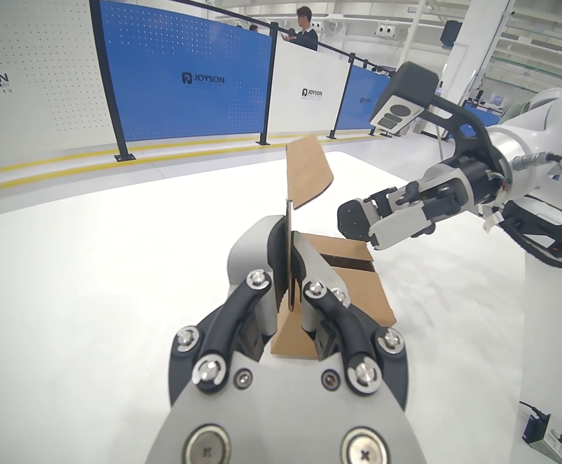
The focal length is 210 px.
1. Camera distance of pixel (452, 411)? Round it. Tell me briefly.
18 centimetres.
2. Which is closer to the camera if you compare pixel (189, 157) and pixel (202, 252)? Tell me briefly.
Pixel (202, 252) is nearer.
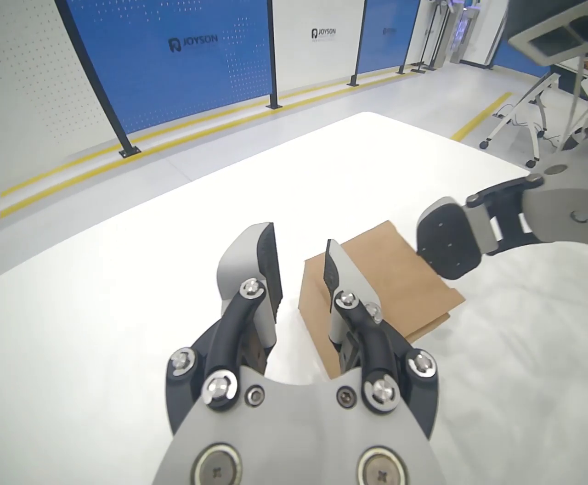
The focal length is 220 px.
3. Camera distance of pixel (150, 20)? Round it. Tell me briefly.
134 centimetres.
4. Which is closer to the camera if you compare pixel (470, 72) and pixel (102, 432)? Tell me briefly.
Pixel (102, 432) is nearer.
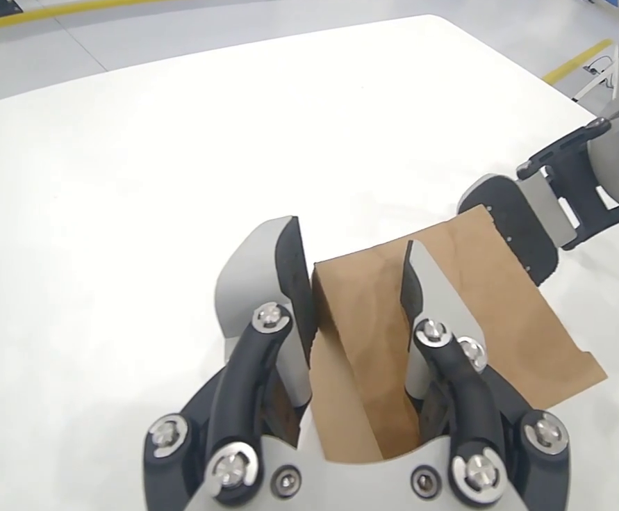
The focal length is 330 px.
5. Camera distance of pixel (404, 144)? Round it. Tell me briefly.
34 centimetres.
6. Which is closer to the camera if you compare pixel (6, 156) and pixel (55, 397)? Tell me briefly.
Pixel (55, 397) is nearer.
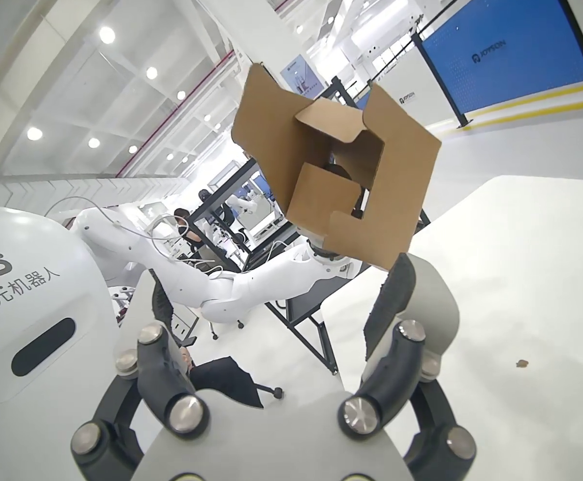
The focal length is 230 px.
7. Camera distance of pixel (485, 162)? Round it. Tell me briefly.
156 centimetres.
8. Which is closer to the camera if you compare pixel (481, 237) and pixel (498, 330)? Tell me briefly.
Pixel (498, 330) is nearer.
